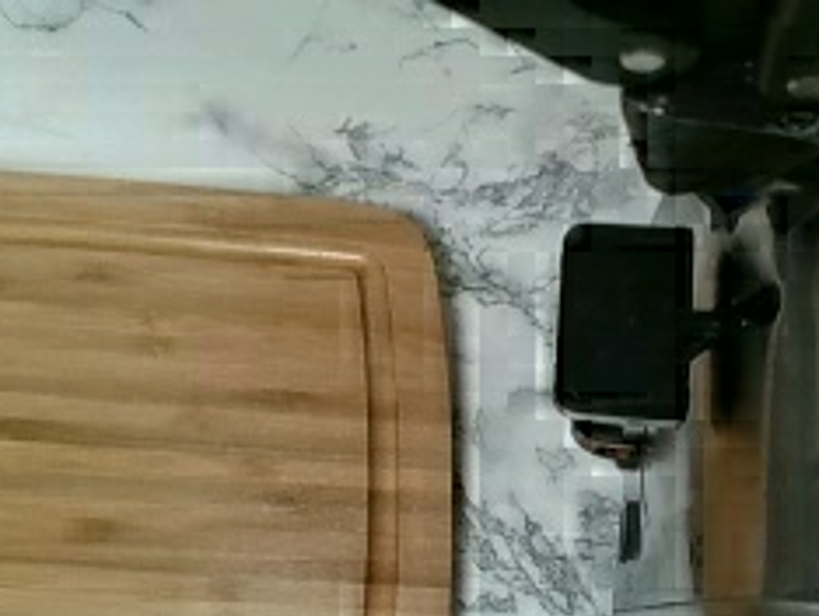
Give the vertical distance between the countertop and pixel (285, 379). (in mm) 17
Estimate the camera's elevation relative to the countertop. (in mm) 354
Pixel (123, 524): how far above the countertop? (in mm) 18
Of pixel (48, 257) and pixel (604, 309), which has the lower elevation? pixel (48, 257)
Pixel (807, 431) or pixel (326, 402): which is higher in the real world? pixel (807, 431)
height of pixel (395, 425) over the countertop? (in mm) 16
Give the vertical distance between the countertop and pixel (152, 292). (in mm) 18
